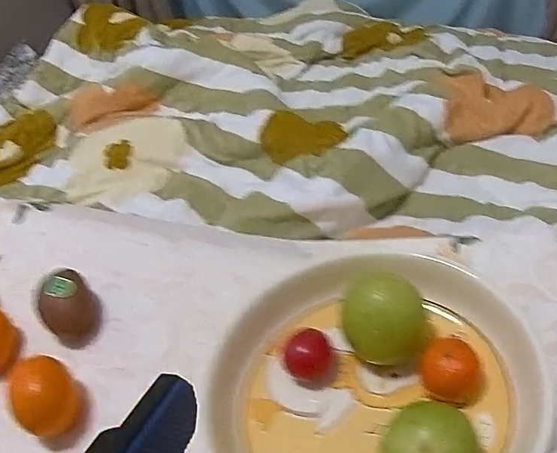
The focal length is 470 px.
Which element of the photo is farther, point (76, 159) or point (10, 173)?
point (10, 173)

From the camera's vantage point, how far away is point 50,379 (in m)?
0.277

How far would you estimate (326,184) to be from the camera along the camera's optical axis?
61.5 cm

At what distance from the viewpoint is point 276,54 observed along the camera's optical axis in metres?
1.049

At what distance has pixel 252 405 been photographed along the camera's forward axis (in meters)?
0.271

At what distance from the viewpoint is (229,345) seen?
11.06 inches

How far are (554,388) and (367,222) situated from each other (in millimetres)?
438

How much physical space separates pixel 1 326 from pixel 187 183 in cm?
47.8

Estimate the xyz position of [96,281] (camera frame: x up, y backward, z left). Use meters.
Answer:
(-0.047, -0.397, 0.167)

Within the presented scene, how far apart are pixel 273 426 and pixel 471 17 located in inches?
55.39

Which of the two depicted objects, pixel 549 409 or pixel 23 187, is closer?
pixel 549 409

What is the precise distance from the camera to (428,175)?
27.48 inches

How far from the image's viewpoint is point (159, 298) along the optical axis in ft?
1.198

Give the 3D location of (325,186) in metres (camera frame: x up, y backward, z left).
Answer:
(0.053, -0.616, -0.062)

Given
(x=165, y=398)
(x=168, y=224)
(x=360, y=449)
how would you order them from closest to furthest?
(x=165, y=398), (x=360, y=449), (x=168, y=224)

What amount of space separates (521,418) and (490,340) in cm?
5.7

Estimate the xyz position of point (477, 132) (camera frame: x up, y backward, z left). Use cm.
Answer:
(16.5, -72.9, -33.2)

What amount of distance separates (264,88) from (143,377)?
2.328 ft

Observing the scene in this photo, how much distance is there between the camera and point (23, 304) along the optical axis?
39.9 centimetres

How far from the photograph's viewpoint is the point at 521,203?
59.5 cm

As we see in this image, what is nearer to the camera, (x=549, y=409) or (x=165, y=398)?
(x=165, y=398)

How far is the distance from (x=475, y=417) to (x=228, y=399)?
0.478 feet

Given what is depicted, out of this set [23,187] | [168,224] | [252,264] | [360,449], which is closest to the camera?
[360,449]
